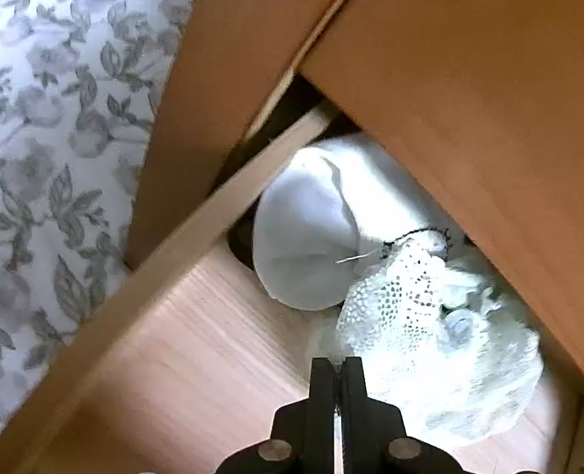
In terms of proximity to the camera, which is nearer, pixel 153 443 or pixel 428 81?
pixel 428 81

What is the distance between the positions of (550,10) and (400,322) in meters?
0.139

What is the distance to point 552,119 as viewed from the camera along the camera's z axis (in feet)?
0.331

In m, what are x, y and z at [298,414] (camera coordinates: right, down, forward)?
(0.001, 0.044, 0.095)

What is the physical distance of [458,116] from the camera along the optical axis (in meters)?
0.119

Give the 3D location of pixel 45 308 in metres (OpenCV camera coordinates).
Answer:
(-0.213, 0.057, 0.303)

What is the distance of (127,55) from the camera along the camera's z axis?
1.444ft

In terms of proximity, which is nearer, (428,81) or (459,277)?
(428,81)

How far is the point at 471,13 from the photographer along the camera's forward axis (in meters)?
0.095

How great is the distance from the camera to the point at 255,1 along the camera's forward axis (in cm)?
12.3

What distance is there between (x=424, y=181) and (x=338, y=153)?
0.051 metres

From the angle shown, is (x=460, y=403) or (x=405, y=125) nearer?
(x=405, y=125)

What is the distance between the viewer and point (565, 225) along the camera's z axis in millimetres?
119

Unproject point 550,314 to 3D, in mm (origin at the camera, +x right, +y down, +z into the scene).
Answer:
(109, 32, 146)

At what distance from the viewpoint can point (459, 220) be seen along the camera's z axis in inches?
5.71

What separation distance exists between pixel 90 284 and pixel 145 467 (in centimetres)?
22.0

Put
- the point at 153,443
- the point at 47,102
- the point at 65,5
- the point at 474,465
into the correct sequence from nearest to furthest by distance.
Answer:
the point at 153,443 → the point at 474,465 → the point at 47,102 → the point at 65,5

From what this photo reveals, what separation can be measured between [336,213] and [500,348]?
11.3 centimetres

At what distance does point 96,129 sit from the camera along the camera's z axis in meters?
0.388

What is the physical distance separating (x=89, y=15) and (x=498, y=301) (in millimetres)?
562

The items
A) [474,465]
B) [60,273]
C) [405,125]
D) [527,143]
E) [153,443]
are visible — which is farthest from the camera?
[60,273]

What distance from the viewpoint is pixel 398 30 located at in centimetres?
11.1

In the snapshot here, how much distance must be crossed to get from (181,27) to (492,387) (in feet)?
1.795
